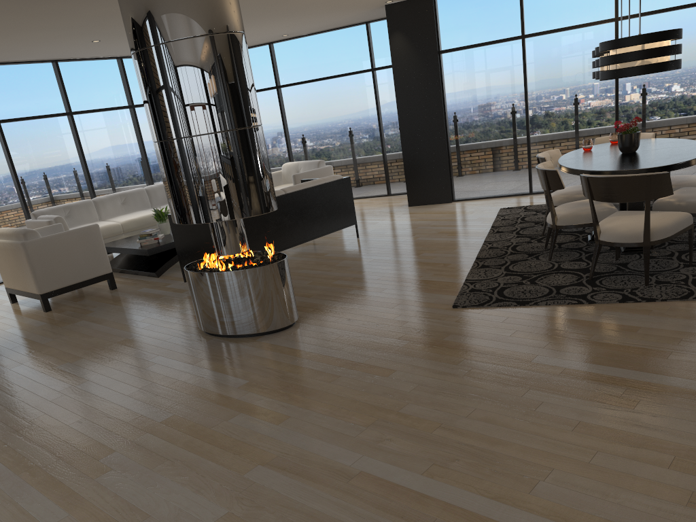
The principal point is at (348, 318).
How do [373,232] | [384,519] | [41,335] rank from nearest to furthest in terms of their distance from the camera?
[384,519] < [41,335] < [373,232]

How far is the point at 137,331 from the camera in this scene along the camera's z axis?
16.8ft

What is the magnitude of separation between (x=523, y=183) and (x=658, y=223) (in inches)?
172

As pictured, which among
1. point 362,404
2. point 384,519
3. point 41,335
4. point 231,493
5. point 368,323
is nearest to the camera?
point 384,519

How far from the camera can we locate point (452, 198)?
876cm

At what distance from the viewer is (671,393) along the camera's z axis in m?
2.87

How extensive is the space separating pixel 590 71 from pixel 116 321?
6.48 meters

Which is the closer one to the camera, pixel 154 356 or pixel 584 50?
pixel 154 356

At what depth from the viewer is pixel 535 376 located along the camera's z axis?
3241 millimetres

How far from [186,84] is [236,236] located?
1.09 metres

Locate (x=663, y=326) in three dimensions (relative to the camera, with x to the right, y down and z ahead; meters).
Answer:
(1.90, 0.05, 3.60)

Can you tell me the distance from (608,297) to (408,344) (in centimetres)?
146

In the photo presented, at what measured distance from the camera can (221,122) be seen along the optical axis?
13.1ft

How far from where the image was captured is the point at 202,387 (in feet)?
12.4

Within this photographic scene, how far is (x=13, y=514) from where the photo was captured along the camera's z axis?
8.98 feet

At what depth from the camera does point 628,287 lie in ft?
14.0

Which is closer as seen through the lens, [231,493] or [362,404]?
[231,493]

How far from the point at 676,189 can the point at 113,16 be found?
18.7 feet

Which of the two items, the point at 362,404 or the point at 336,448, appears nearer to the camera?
the point at 336,448

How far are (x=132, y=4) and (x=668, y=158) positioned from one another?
13.3 ft

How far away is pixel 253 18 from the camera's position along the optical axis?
748 centimetres

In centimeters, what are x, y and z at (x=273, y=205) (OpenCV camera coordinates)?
(-54, -81, 433)

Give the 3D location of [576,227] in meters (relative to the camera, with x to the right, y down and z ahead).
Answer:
(1.89, -0.75, 4.97)
